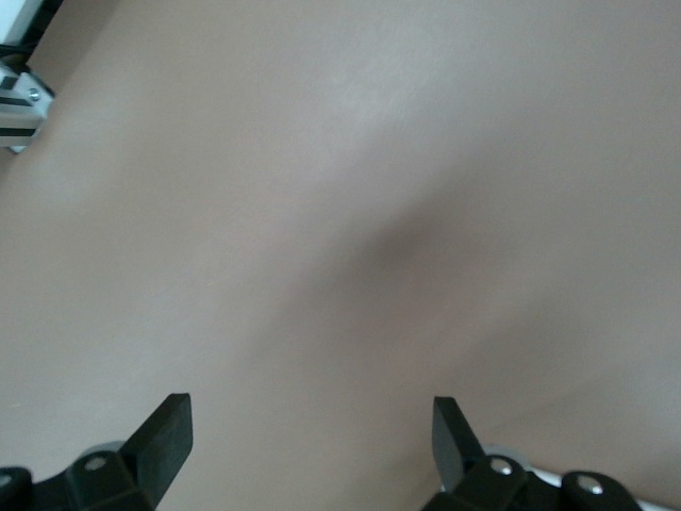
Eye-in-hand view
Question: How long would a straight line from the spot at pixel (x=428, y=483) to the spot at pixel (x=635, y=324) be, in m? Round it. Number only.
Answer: 0.29

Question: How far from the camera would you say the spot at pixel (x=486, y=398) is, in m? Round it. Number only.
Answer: 0.45

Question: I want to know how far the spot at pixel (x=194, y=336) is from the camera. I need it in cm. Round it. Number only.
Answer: 46

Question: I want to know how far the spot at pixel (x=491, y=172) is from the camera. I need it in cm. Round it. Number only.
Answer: 38

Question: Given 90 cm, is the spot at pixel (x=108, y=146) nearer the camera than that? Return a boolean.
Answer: True

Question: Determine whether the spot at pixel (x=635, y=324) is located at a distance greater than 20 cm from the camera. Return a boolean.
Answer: True

